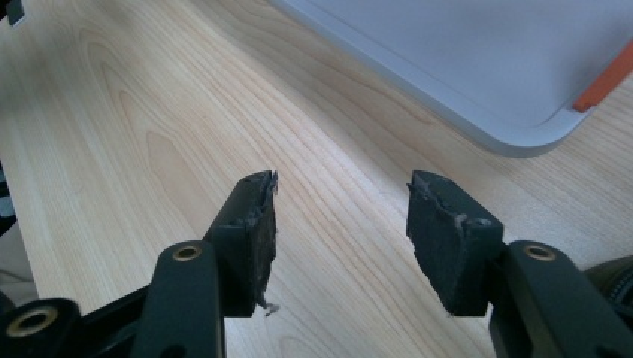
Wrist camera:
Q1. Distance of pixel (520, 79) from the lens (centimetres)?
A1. 15.3 centimetres or so.

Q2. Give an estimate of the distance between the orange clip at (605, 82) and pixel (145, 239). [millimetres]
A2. It's about 249 millimetres.

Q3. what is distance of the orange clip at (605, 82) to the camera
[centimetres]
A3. 12.7 centimetres from the camera.

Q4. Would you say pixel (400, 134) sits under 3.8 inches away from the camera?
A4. No

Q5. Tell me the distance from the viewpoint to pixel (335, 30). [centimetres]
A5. I'd say 19.8 centimetres.

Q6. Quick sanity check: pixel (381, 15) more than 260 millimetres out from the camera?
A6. No

